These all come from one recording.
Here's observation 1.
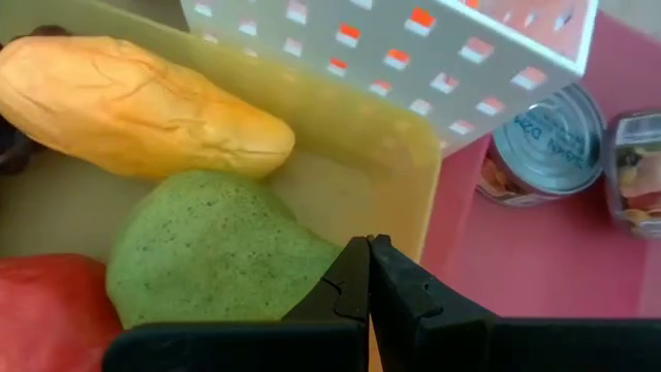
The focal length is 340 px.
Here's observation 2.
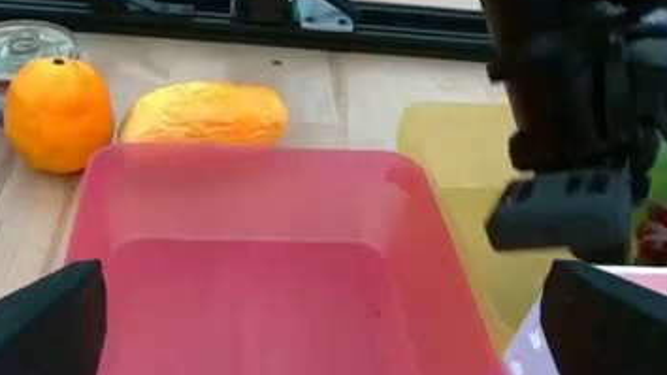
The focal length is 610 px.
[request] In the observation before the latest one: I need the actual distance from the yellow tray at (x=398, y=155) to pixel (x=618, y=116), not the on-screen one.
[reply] about 0.144 meters
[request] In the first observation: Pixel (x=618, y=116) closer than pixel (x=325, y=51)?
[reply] no
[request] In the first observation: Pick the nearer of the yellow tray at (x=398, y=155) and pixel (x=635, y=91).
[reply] the yellow tray at (x=398, y=155)
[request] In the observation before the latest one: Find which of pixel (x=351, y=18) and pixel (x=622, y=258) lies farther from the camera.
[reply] pixel (x=622, y=258)
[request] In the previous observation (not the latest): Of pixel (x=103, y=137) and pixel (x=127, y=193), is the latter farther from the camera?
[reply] yes
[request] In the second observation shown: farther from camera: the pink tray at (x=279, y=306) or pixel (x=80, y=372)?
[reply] the pink tray at (x=279, y=306)
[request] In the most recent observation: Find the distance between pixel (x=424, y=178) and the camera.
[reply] about 0.352 meters
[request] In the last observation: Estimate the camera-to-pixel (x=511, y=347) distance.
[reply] about 0.269 meters
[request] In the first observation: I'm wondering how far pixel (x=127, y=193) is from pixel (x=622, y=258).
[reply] about 0.313 meters
